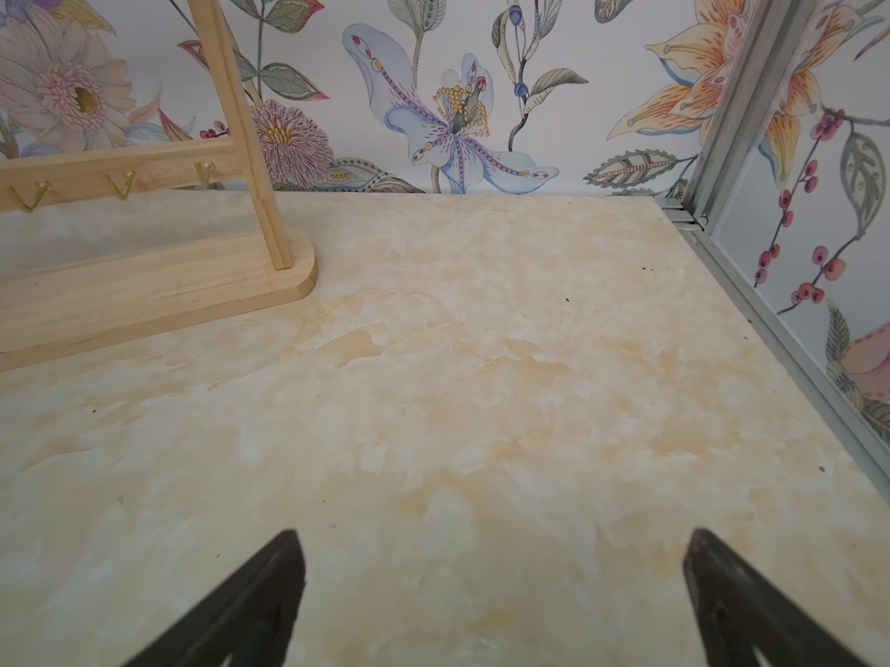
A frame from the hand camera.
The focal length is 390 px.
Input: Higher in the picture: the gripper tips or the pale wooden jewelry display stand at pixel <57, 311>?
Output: The pale wooden jewelry display stand at pixel <57, 311>
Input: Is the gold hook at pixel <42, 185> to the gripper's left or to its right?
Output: Left
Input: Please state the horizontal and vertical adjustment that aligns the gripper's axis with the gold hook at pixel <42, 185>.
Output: Left: 0.250m, then up: 0.061m
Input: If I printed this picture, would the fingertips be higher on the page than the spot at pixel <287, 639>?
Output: Yes
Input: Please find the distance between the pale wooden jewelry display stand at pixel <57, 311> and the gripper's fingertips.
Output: 0.321m
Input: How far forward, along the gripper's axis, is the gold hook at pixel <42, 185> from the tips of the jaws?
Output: 0.161m
